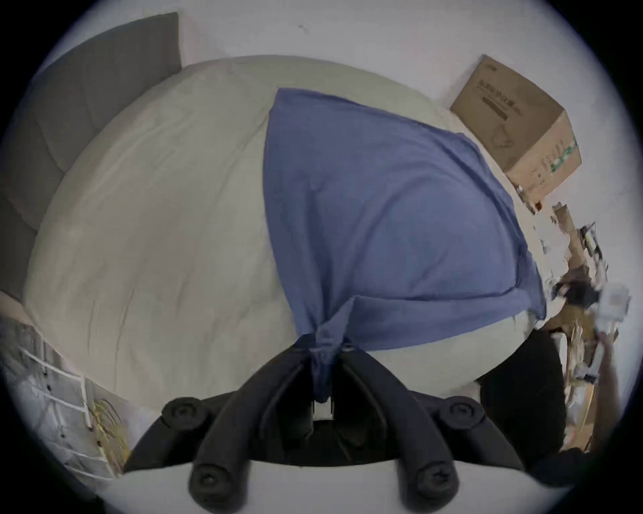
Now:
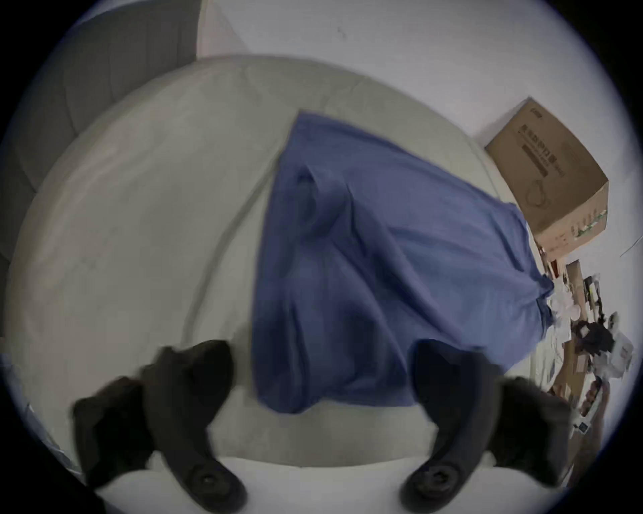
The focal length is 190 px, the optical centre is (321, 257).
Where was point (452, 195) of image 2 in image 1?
[396, 127]
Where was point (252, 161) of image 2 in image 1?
[260, 116]
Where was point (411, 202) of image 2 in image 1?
[358, 127]
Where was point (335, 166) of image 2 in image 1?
[308, 115]
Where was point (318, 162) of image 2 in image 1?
[298, 114]
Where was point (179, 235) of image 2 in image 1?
[226, 143]
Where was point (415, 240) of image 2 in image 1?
[360, 141]
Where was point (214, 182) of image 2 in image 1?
[241, 125]
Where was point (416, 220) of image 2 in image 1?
[360, 134]
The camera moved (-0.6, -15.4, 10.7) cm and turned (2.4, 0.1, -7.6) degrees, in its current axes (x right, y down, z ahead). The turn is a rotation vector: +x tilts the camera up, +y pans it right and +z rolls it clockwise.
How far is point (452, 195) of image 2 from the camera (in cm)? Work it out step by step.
Match in image 1: (396, 127)
Lens distortion: too large to triangulate
Estimated depth ≈ 24.5 cm
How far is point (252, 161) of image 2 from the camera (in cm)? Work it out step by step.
Match in image 1: (260, 116)
Lens distortion: too large to triangulate
Estimated depth ≈ 16.8 cm
